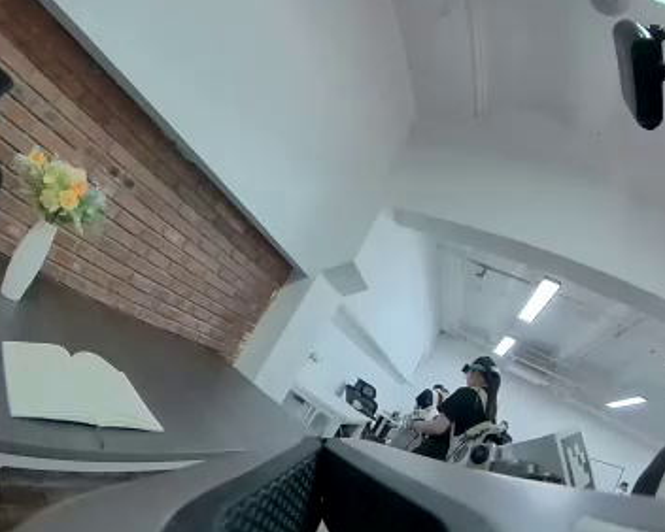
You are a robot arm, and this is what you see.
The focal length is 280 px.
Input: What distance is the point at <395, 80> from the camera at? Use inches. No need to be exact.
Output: 72 inches
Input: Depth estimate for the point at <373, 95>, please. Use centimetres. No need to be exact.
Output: 168 centimetres
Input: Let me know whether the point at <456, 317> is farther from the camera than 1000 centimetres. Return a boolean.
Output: False
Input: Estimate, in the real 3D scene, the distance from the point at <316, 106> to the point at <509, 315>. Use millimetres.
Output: 3956 millimetres
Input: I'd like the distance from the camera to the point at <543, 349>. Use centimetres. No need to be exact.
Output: 417 centimetres
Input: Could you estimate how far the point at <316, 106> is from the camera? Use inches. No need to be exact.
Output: 53 inches
